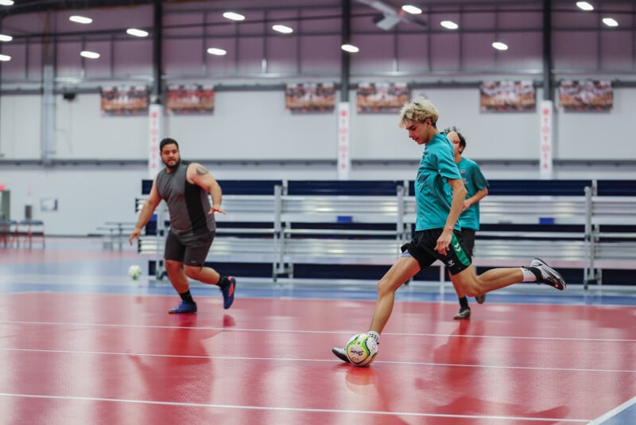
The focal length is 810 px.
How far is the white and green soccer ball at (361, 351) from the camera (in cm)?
608.2
